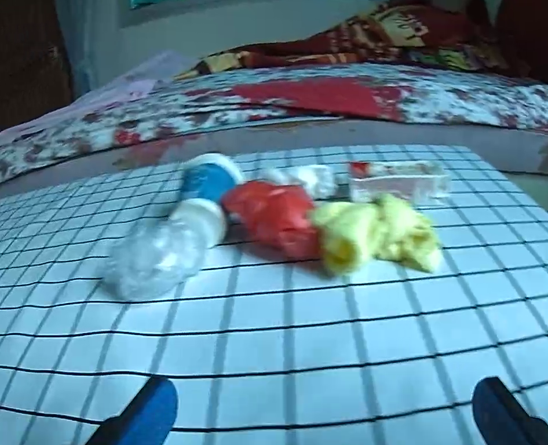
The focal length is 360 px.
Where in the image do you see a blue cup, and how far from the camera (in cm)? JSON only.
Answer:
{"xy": [210, 180], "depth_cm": 33.2}

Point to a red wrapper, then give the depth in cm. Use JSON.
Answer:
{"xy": [274, 221], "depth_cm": 28.2}

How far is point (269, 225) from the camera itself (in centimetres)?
28.4

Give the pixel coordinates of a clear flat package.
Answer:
(398, 183)

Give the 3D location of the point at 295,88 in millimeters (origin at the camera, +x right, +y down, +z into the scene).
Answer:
(35, -255, 639)

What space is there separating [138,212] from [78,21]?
191.2 centimetres

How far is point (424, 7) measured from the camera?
52.12 inches

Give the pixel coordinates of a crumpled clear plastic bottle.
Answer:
[158,261]

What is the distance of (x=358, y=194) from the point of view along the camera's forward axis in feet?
1.18

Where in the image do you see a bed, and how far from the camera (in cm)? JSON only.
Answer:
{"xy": [390, 116], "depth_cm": 58.7}

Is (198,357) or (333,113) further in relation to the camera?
(333,113)

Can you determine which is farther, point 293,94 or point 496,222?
point 293,94

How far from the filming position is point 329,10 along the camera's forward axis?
1734 mm

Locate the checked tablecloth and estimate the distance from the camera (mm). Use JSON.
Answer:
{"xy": [332, 377], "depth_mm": 188}

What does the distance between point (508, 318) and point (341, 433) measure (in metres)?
0.14

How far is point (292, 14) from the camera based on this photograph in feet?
5.75

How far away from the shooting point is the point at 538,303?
206 millimetres

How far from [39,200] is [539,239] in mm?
738

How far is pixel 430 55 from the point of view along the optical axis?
119.5cm

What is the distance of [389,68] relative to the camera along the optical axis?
1.05 meters

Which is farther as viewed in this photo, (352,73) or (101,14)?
(101,14)

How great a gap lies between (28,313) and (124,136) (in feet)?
1.40

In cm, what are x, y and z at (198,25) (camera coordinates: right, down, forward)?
(-45.6, -113.9, 178.4)
